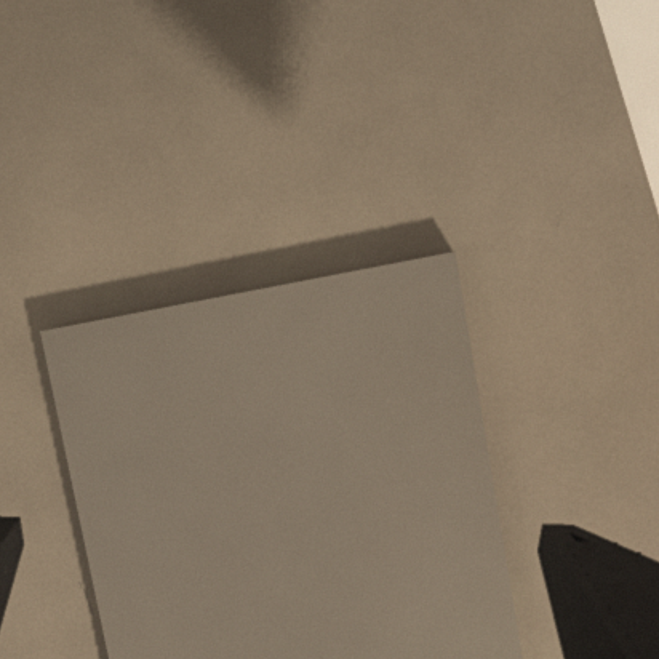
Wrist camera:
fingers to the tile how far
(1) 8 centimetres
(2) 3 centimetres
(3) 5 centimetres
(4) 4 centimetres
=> 3
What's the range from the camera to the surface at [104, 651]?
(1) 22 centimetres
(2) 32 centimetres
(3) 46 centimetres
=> 1
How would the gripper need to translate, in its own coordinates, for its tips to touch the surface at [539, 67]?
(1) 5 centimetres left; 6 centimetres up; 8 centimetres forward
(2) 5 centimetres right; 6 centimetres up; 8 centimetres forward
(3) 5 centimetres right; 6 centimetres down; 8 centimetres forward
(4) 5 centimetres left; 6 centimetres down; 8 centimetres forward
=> 2
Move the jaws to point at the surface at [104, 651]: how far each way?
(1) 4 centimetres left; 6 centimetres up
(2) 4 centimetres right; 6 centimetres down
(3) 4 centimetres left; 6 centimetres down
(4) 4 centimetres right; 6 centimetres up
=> 3
